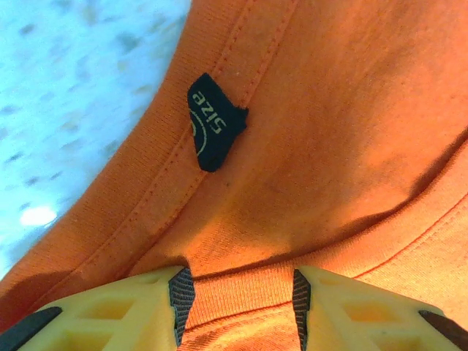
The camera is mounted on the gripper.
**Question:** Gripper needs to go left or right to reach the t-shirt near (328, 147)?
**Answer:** right

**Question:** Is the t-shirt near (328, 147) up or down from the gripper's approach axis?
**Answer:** up

